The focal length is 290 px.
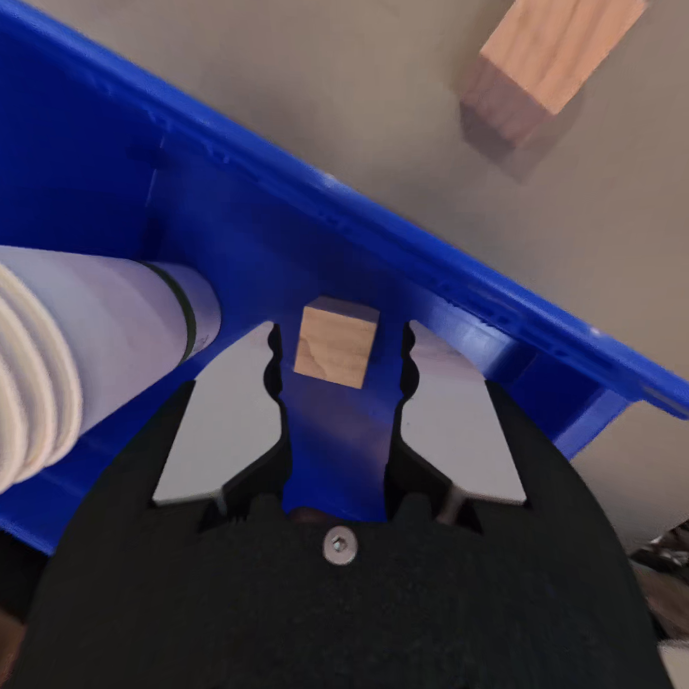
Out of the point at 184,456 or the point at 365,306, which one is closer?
the point at 184,456

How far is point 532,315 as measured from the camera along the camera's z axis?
81mm

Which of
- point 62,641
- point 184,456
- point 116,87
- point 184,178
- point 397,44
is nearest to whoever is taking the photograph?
point 62,641

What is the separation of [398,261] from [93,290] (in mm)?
124

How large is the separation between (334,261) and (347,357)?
0.210 ft

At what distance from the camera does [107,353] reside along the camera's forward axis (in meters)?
0.111

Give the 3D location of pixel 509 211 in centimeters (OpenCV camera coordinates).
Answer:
(9.0, -7.2, 15.8)

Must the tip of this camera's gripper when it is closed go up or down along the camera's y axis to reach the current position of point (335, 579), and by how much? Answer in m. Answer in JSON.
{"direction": "down", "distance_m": 0.046}

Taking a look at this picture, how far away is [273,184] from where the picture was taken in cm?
11.4

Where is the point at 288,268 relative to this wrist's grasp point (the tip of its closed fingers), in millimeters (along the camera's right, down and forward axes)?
(-35, -39, 42)

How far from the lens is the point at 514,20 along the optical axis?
0.351ft

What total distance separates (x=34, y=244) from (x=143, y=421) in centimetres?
12.9

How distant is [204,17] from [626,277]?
10.50 inches

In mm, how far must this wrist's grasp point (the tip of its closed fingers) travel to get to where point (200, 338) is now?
94

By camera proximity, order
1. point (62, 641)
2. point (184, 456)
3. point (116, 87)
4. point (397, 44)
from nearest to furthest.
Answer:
point (62, 641)
point (184, 456)
point (116, 87)
point (397, 44)

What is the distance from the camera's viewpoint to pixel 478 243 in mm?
165

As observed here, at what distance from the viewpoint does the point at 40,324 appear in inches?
3.52

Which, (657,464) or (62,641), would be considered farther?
(657,464)

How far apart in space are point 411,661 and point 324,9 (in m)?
0.237

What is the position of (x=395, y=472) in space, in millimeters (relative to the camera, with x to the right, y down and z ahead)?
(13, 33, 76)

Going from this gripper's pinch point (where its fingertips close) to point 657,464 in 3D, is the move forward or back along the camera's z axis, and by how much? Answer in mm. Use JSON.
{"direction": "forward", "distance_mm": 41}

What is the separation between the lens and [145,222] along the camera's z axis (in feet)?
0.627

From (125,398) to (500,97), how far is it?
0.699 feet

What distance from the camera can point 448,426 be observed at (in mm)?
75

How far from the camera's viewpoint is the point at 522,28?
107 millimetres

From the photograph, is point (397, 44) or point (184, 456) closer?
point (184, 456)

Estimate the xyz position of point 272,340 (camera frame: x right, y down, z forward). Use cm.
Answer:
(-2.9, -0.2, 11.4)
